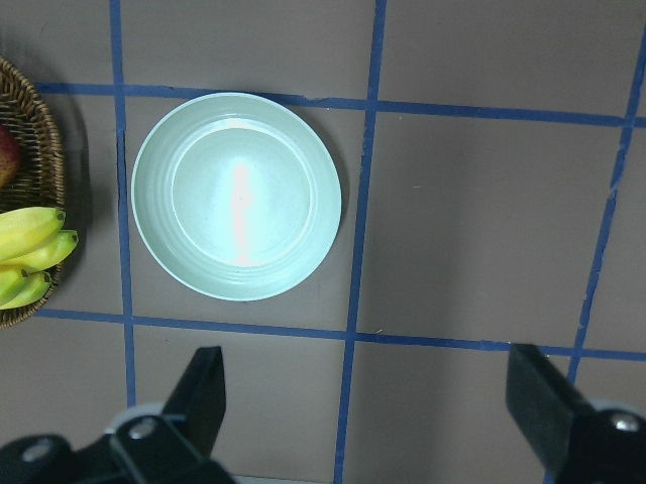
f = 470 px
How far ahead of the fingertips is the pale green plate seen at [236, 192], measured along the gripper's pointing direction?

0.307 metres.

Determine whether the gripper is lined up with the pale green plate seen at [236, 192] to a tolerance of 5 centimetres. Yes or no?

No.

